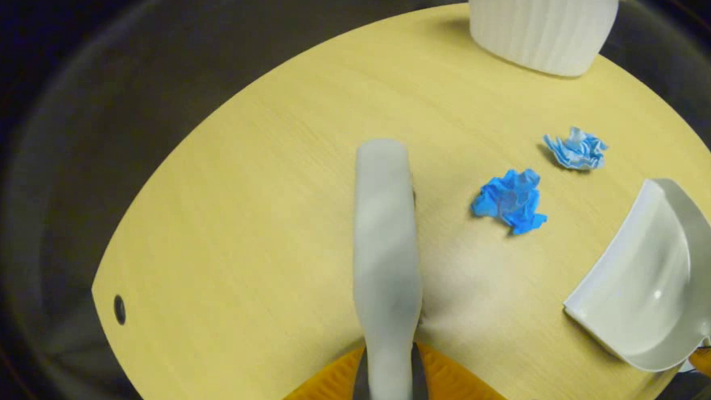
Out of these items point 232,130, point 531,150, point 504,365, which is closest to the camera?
point 504,365

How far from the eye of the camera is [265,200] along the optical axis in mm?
222

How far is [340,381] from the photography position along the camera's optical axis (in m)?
0.091

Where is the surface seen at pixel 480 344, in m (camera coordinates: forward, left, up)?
(0.141, -0.089, -0.118)

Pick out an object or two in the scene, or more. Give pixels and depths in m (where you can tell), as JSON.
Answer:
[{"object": "lighter blue wad", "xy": [576, 150]}, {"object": "dark blue paper wad", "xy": [510, 200]}, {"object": "wooden desktop", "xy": [241, 246], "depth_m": 0.211}, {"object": "grey broom", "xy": [386, 246]}, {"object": "white ribbed garbage bin", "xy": [537, 8]}, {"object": "grey dustpan", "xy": [649, 279]}]

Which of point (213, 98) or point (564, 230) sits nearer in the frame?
point (564, 230)

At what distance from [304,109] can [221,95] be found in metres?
0.148

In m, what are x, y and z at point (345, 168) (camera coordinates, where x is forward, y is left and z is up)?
(0.212, 0.009, 0.030)

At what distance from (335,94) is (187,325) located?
0.322 meters

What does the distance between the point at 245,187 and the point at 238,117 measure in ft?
0.401

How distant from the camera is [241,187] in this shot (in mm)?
235

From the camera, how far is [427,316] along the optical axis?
159mm

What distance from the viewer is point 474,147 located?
0.196m

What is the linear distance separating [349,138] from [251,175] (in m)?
0.102

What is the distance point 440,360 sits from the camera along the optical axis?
0.103 m

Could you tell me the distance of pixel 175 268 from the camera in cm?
22.4

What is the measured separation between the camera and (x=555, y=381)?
10.6 cm

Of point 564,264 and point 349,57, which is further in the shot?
point 349,57
